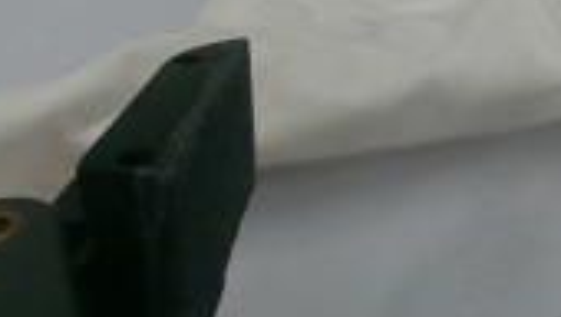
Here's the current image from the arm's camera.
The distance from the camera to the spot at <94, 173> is 3.2 inches.
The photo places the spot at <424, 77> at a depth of 7.3 inches.
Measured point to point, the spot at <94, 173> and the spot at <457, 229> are 4.3 inches apart.
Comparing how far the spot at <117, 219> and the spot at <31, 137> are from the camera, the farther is the spot at <31, 137>.
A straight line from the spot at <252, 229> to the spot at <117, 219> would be 3.9 inches long.
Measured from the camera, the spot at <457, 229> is 6.6 inches away.
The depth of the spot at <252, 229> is 7.0 inches.
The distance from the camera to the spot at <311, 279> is 6.7 inches.
